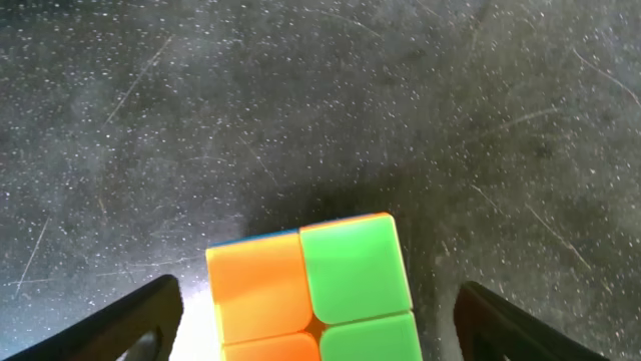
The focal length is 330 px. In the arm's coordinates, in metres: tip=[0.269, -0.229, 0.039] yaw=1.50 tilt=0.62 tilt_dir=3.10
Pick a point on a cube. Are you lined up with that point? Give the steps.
Cube: at (311, 291)
Where the gripper would land if lowered vertically: (319, 284)
Error right in the picture ~ -0.002 m
Error up in the picture ~ 0.002 m
Picture right, in the arm's axes = (cos(yaw), sin(yaw)) = (cos(1.50), sin(1.50)) = (0.071, 0.997)
Picture up, in the arm's axes = (-sin(yaw), cos(yaw)) = (-0.997, 0.071)
Move = error right * picture right + error up * picture up = -0.002 * (0.071, 0.997) + 0.002 * (-0.997, 0.071) = (-0.002, -0.002) m
Target = tip + move = (0.269, -0.229) + (-0.002, -0.002) = (0.267, -0.231) m
Length of the move = sqrt((-0.002)**2 + (-0.002)**2) = 0.003 m
Lined up (within 0.02 m)? 0.003 < 0.02, so yes
